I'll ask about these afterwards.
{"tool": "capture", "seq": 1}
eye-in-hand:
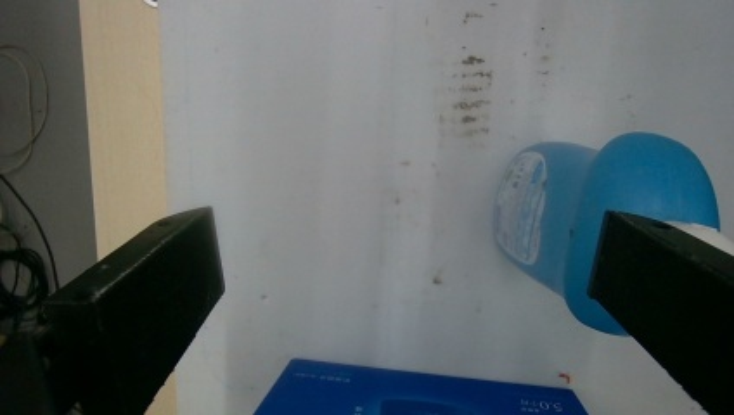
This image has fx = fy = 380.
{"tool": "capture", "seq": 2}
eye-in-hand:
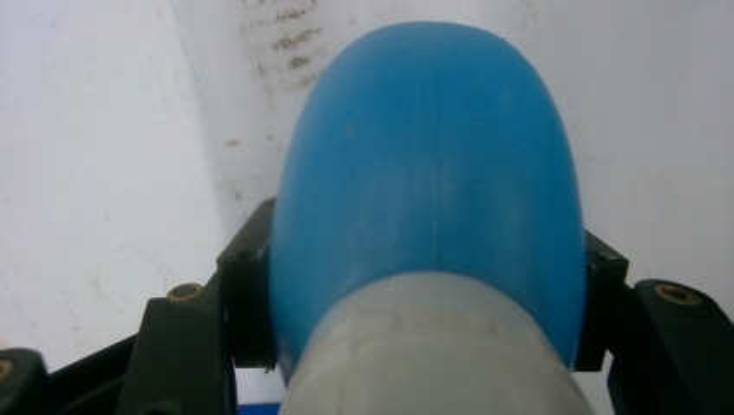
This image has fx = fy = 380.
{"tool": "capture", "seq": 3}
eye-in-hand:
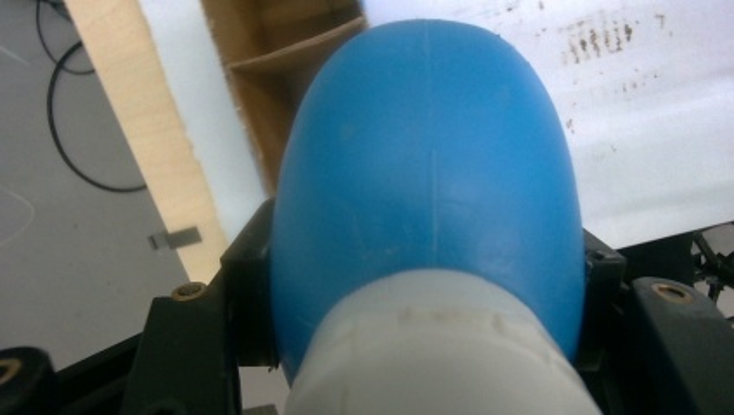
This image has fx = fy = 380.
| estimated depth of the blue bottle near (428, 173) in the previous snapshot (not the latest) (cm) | 7.1 |
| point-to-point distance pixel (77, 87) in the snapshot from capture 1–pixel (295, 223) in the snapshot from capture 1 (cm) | 115.1 |
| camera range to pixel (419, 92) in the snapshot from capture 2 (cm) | 7.4 |
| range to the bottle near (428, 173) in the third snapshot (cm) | 6.8 |
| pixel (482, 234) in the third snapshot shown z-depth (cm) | 6.6 |
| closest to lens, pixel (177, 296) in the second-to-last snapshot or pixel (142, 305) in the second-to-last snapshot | pixel (177, 296) in the second-to-last snapshot |
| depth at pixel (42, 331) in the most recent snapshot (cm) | 129.4 |
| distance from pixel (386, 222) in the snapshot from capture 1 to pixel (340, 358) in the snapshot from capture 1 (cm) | 13.3 |
